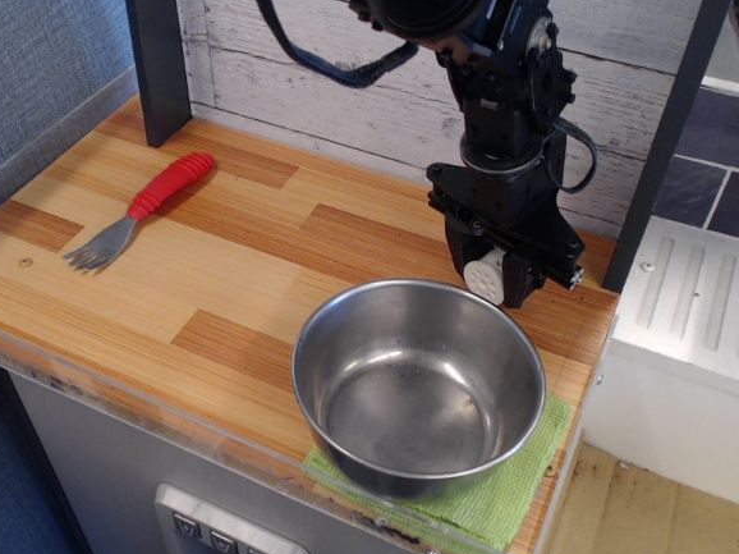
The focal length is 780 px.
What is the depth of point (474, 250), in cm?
46.0
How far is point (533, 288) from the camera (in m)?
0.452
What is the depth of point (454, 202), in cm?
44.0
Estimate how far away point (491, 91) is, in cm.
35.5
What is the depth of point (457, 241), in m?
0.447
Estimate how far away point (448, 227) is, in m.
0.445
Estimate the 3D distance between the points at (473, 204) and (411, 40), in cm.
15.7
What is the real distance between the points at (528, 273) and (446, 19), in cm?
18.6
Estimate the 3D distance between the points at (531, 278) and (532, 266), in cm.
0.9
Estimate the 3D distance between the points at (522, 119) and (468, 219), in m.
0.093
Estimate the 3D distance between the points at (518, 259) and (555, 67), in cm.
10.8
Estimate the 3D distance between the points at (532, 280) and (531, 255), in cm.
1.7
